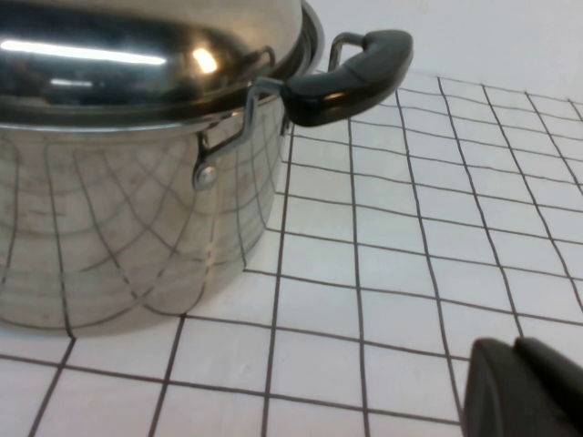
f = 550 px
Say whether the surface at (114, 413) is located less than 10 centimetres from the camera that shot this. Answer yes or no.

No.

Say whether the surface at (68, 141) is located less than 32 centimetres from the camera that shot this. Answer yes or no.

Yes.

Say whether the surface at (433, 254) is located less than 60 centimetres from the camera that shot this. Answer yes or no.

Yes.

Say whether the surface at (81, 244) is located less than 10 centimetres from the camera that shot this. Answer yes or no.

No.

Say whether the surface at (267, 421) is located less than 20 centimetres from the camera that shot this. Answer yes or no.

No.

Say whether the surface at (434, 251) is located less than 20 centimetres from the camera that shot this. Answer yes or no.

No.

